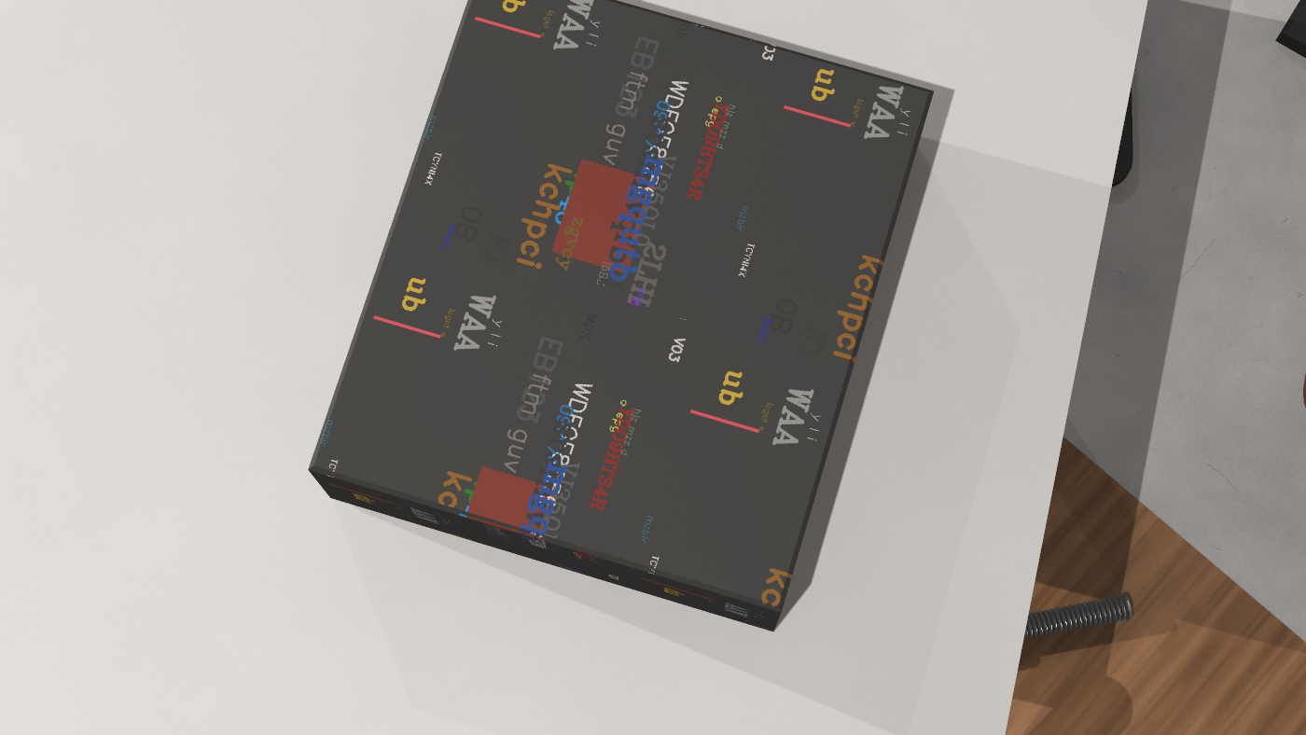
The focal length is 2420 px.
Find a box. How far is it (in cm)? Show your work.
Pixel: (624, 298)
Opposite edges: (539, 559), (699, 24)
Apparent span = √((699 − 539)² + (559 − 24)²) = 558 px
Actual span ≈ 9.3 cm
Depth = focal length × actual span ÷ apparent span = 2420 × 9.3 ÷ 558 = 40.3 cm
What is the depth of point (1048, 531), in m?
0.913
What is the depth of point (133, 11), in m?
0.434
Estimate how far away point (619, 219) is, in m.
0.395
